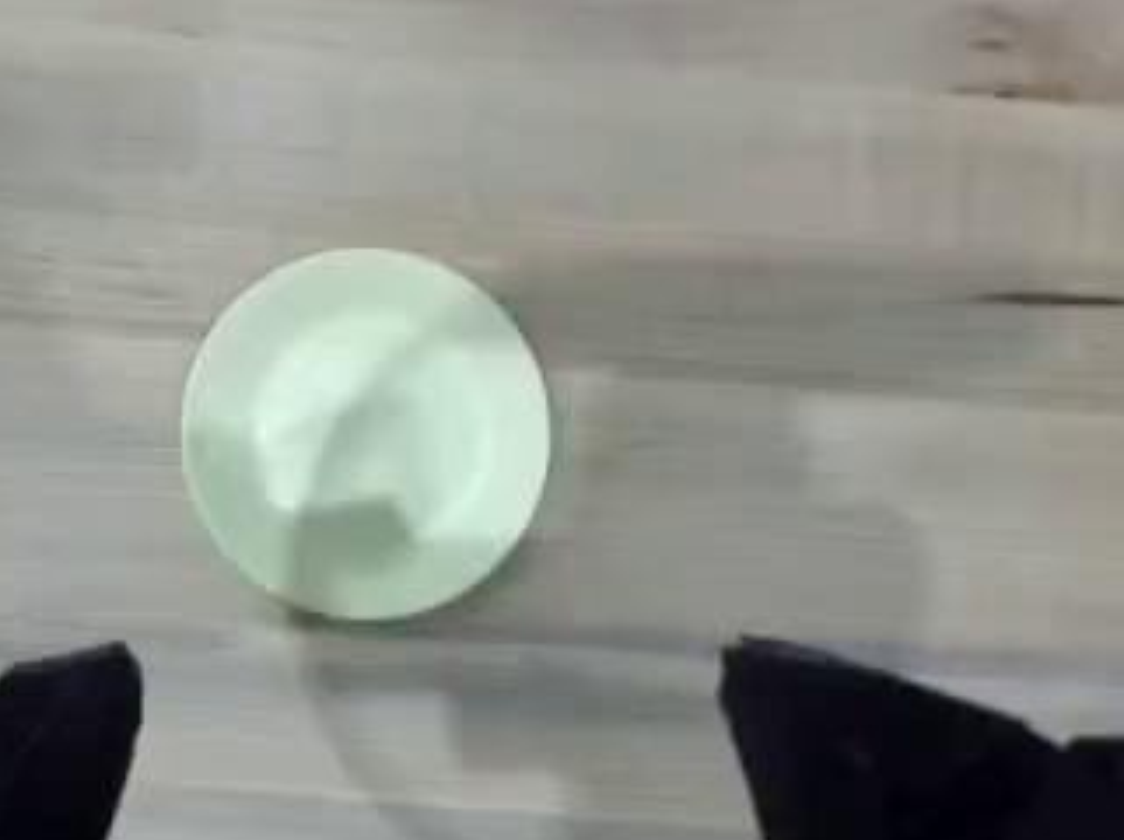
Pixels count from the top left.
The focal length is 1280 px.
Input: How much is the width of the plate?
Output: 11.5cm
Input: please estimate depth for the plate
Output: 39.9cm
